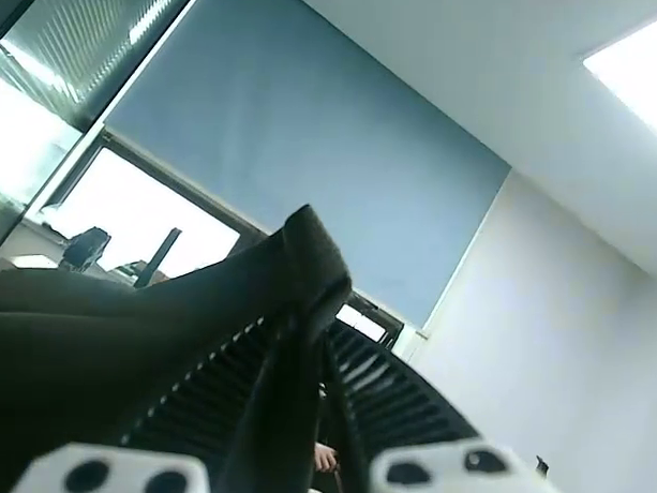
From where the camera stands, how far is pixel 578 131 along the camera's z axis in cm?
231.9

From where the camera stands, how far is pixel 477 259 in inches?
113.83

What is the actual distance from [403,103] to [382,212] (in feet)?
1.972

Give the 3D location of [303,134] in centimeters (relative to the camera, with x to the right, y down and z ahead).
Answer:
(-12.7, -57.8, 249.1)

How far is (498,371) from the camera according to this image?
9.710 ft

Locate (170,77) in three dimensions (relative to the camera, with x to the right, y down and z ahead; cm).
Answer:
(-75.1, -80.5, 232.1)

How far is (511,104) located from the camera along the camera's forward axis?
236.5 cm

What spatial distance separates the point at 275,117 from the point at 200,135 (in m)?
0.383

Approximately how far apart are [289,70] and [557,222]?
186.0 centimetres

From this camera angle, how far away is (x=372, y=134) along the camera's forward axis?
2582mm

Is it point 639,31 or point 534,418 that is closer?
point 639,31

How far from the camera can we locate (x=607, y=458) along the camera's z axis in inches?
120.31

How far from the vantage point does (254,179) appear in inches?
96.38

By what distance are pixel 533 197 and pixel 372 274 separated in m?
1.139

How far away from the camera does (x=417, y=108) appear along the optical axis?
2634mm

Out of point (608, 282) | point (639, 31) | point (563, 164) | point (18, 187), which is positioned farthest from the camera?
point (608, 282)

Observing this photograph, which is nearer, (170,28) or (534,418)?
(170,28)
